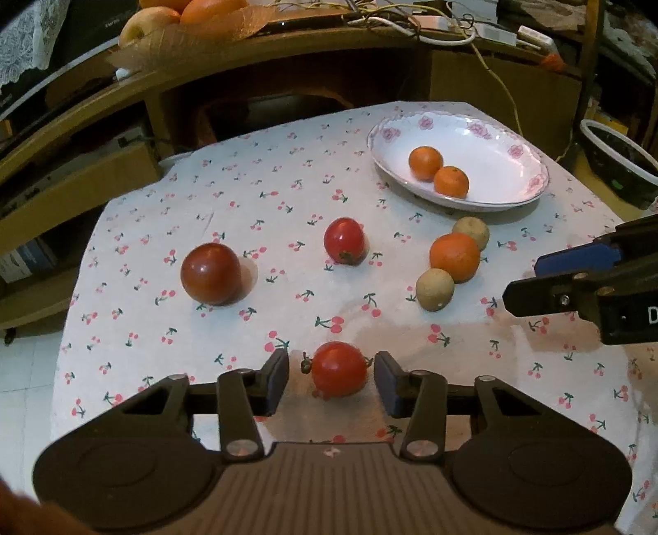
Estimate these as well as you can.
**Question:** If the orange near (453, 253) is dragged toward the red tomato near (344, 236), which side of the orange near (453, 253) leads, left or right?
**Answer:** left

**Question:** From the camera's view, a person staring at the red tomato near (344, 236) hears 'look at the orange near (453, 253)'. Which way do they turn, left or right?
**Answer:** right

